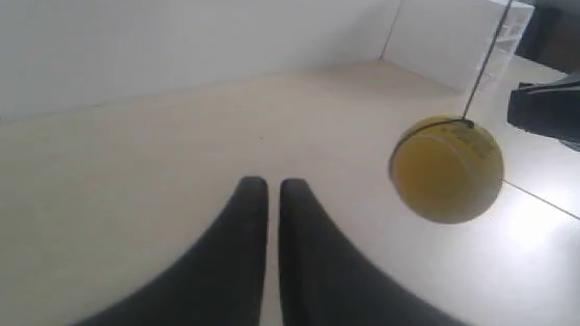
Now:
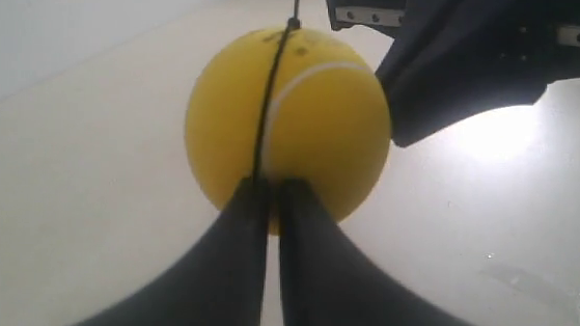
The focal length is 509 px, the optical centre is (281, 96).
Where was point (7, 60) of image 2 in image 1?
[121, 76]
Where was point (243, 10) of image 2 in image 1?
[319, 89]
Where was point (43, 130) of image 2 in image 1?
[129, 143]
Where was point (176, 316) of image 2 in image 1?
on the gripper
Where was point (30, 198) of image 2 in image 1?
[106, 199]
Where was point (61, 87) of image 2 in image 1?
[152, 110]
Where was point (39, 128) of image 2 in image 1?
[127, 140]
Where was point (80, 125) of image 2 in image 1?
[159, 149]
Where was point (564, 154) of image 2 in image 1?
[563, 325]
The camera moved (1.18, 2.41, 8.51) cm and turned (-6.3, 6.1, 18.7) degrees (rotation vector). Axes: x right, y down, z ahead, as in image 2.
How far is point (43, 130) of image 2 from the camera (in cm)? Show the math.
Same point in image 1: (129, 143)
Lens distortion: small
Corrected for the turn = (129, 143) rotated by (6.3, -6.1, -18.7) degrees = (85, 145)
Shift in x = 85 - 43 = 42 px
Pixels from centre = 85 - 281 = -196 px
Depth = (focal length × move right - pixels from centre × move ahead) / shift = (509 × 1.18 - (-196) × 8.51) / 42 = (600.62 - (-1667.96)) / 42 = 2268.58 / 42 = 54.0 cm
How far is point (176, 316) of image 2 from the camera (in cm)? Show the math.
Same point in image 1: it moves with the camera, so can't triangulate
Depth ≈ 6.0 cm
